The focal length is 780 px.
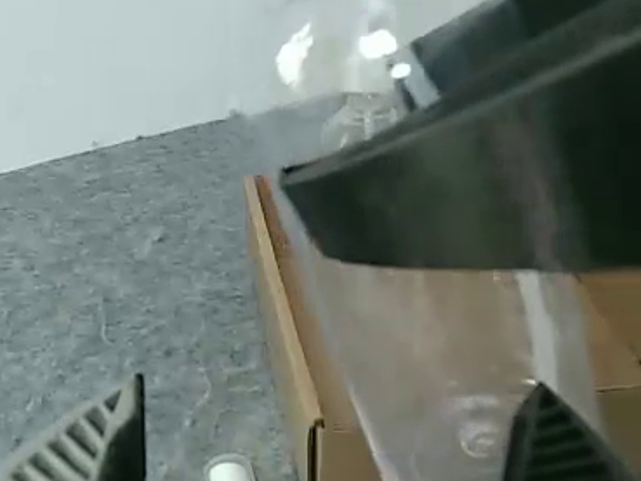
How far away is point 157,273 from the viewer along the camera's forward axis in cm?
34.4

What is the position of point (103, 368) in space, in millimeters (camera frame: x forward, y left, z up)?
(301, 86, -51)

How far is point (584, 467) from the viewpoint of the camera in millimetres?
102

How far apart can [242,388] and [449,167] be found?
0.759ft

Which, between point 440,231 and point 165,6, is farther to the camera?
point 165,6

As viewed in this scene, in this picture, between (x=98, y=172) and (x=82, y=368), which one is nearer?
(x=82, y=368)

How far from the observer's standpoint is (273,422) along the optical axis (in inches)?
11.06

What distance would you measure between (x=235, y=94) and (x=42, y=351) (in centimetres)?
21.8

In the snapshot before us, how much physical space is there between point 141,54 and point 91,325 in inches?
7.08

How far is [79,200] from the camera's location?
0.395m

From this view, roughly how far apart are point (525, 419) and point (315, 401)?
4.82 inches

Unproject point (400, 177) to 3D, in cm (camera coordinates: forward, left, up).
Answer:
(8.1, -0.8, 0.6)

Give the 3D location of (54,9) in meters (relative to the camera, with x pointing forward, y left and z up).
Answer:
(0.403, 0.139, 0.122)

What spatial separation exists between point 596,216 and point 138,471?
7.8cm

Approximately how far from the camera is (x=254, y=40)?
459 millimetres

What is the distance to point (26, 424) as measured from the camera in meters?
0.280

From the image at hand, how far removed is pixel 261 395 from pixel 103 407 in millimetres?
180

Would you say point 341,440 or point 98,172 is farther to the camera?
point 98,172

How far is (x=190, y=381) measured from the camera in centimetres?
29.6

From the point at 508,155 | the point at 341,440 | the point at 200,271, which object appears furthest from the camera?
the point at 200,271

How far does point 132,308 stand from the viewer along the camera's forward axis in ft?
1.073

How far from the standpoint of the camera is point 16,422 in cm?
28.1

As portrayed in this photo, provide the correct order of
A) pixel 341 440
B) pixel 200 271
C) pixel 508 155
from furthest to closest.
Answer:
1. pixel 200 271
2. pixel 341 440
3. pixel 508 155
